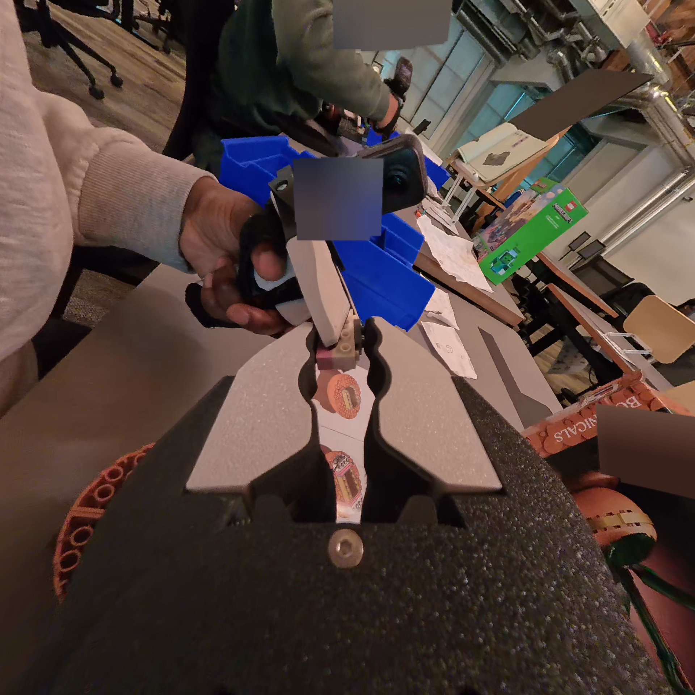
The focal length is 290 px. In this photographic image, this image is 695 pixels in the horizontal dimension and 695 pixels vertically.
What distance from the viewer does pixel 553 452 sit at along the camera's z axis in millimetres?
252

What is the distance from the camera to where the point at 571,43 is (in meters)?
4.01

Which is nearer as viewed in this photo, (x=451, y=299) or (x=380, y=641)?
(x=380, y=641)

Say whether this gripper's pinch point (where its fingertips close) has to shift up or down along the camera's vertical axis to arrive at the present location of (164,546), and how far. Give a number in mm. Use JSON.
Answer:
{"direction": "down", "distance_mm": 46}

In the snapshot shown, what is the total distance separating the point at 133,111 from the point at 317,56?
2.06 metres

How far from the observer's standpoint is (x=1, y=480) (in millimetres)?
151

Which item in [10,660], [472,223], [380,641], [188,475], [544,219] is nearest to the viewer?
[380,641]

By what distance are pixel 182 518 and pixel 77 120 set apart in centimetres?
31.0

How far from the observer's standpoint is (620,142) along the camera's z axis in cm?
478.0

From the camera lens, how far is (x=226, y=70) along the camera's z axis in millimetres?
714

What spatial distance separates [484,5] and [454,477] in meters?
7.57

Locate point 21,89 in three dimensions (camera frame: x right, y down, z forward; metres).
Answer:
(-0.151, -0.120, 0.135)

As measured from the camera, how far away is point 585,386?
116.79 inches

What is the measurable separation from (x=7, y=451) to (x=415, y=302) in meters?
0.36

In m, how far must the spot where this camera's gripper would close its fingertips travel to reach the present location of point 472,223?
5.13

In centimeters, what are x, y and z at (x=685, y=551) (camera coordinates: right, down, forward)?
(19.5, 11.8, 16.8)

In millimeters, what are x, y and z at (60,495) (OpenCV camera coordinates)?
(-155, 80, 158)

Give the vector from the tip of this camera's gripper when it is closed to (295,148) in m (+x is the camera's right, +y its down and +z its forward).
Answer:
(-0.120, -0.459, 0.544)

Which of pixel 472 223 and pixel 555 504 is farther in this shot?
pixel 472 223

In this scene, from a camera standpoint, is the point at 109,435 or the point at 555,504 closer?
the point at 555,504

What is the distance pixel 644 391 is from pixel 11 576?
0.39 metres

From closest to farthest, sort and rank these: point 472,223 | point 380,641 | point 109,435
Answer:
point 380,641
point 109,435
point 472,223

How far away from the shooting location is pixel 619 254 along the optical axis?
462.8 cm

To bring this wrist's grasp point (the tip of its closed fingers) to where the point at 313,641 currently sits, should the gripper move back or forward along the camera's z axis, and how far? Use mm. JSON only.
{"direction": "back", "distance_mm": 103}

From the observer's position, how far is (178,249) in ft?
0.76

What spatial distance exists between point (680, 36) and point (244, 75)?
5449 mm

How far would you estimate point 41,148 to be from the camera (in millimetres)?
145
